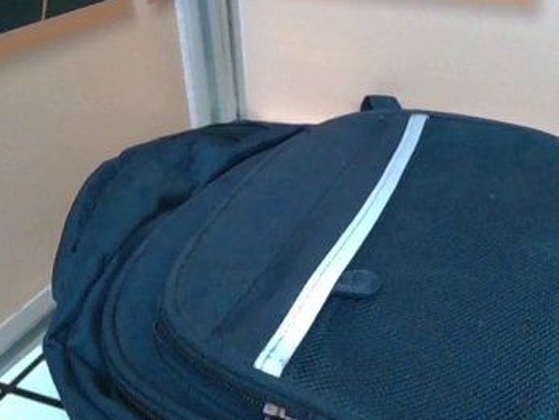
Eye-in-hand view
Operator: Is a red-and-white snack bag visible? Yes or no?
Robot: No
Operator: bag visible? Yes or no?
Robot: Yes
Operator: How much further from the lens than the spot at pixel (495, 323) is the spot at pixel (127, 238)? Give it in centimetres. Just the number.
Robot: 7.5
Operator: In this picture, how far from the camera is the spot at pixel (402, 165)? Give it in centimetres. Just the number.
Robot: 32.4
